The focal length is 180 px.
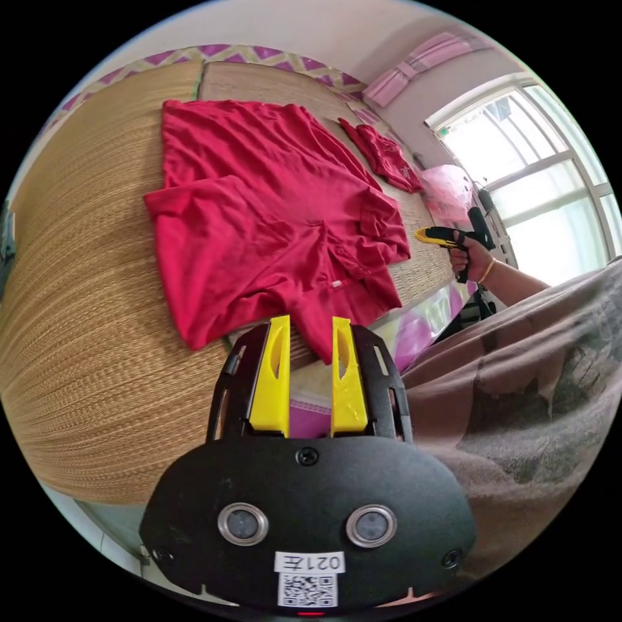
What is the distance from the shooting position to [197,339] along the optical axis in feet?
0.665

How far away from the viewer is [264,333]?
4.02 inches

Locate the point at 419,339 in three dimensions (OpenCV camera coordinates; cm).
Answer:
(30.5, 6.4, 47.9)

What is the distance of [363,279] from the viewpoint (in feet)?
1.237

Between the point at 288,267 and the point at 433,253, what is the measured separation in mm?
642

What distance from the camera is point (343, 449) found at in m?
0.048

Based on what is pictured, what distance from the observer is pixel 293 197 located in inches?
12.36

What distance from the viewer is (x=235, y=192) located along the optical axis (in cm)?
25.0

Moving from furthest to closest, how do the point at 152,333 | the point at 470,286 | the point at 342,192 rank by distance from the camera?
1. the point at 470,286
2. the point at 342,192
3. the point at 152,333

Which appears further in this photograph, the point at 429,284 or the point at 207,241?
the point at 429,284

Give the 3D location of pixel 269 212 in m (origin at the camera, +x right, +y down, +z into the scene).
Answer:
(-0.077, -0.181, 0.283)

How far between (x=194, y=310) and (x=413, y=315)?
510 millimetres

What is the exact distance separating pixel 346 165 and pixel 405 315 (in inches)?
18.33

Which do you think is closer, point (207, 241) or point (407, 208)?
point (207, 241)

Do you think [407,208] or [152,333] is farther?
[407,208]

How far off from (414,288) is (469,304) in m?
1.029

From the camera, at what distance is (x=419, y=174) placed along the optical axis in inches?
26.98

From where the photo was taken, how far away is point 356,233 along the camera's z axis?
1.298 ft

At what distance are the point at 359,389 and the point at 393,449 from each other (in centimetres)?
3.0

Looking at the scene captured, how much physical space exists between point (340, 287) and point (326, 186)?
253 millimetres

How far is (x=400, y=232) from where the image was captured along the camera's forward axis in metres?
0.451

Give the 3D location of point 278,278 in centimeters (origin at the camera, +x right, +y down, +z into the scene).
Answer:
(-5.4, -5.9, 27.1)

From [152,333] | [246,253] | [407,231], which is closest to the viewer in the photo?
[152,333]
